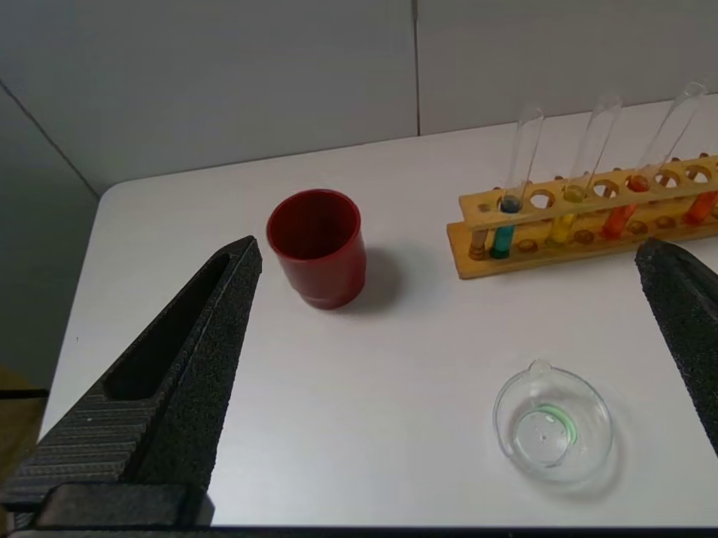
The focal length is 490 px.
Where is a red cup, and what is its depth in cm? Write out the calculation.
Location: (314, 239)
Endpoints: (308, 190), (325, 308)
Size in pixels = sqrt((325 - 308)^2 + (308 - 190)^2) = 119 px
Real size ≈ 10.9 cm
Distance = focal length * real size / size in pixels = 490 * 10.9 / 119 = 44.9 cm
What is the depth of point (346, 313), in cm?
46.2
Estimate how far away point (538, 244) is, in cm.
48.4
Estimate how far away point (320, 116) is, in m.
0.565
